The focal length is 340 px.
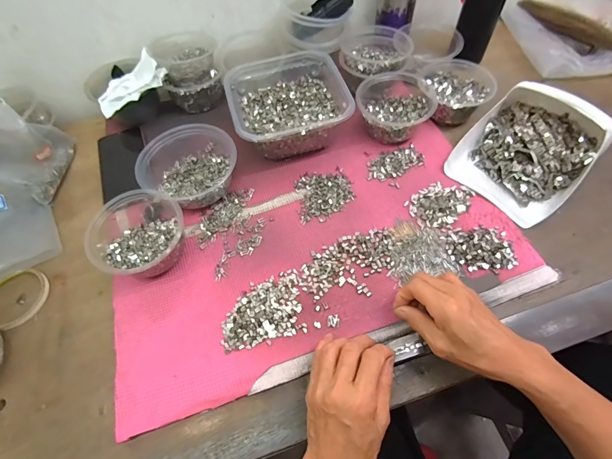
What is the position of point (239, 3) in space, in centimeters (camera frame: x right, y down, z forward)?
(-11.3, -38.7, 57.4)

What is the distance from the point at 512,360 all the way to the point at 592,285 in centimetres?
19.2

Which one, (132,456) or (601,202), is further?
(601,202)

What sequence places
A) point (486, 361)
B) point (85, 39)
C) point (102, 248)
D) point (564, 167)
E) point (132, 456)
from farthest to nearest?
1. point (85, 39)
2. point (564, 167)
3. point (102, 248)
4. point (132, 456)
5. point (486, 361)

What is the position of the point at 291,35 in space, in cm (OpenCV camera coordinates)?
(-2.5, -32.7, 56.4)

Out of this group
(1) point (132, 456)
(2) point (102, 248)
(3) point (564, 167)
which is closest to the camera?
(1) point (132, 456)

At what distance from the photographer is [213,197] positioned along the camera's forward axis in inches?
18.76

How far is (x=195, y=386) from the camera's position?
0.368 m

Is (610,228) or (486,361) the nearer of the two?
(486,361)

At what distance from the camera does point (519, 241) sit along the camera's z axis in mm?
429

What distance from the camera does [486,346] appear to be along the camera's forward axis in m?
0.302

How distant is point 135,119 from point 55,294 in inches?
12.27

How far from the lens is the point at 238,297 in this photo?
0.414m

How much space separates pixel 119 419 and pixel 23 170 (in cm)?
39.3

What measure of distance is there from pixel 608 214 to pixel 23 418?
0.761 meters

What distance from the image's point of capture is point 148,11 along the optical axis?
54.1 cm

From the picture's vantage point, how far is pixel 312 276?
42.2 cm

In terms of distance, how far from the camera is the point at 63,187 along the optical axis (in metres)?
0.535

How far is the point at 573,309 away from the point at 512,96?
320 millimetres

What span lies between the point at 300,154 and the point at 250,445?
38.8cm

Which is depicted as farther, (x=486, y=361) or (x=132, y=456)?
(x=132, y=456)

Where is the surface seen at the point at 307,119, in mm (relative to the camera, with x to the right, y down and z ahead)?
(3, -166, 506)

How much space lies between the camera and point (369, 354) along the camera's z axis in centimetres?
31.3
